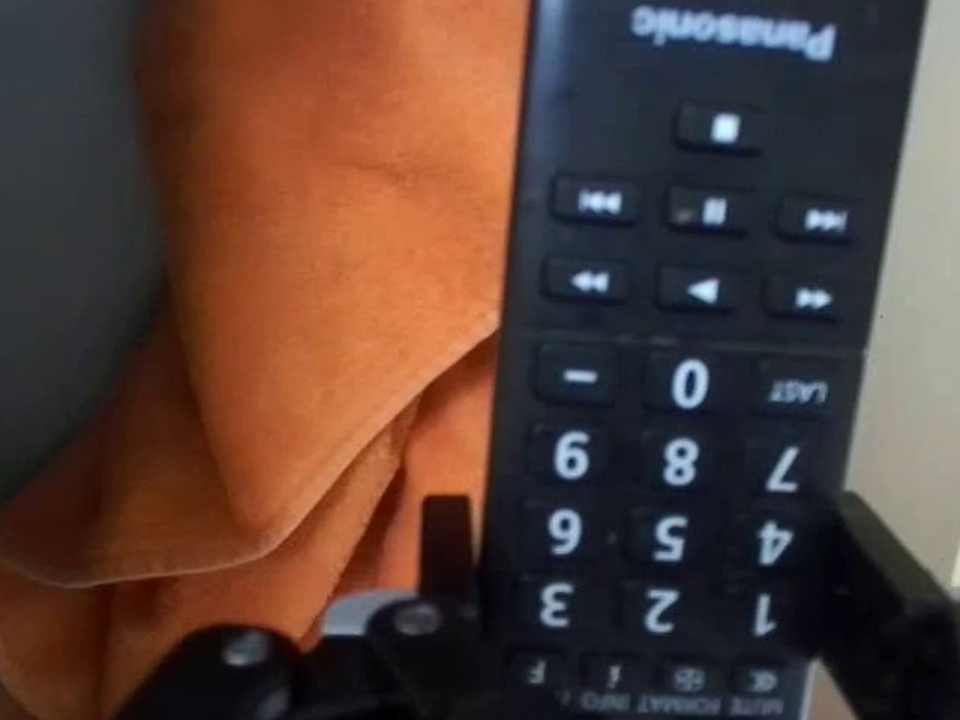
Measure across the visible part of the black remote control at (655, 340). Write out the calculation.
Physical size ≈ 4.9 cm
Opposite edges: (504, 315), (860, 374)
Apparent size = sqrt((860 - 504)^2 + (374 - 315)^2) = 361 px
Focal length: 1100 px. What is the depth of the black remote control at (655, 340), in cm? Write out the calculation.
Distance from the camera = focal length * physical size / apparent size = 1100 * 4.9 / 361 = 14.9 cm
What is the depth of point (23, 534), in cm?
37.9
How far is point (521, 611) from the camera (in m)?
0.15
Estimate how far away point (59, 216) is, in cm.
37.0
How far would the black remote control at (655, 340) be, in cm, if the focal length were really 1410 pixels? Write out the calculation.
Distance from the camera = focal length * physical size / apparent size = 1410 * 4.9 / 361 = 19.1 cm
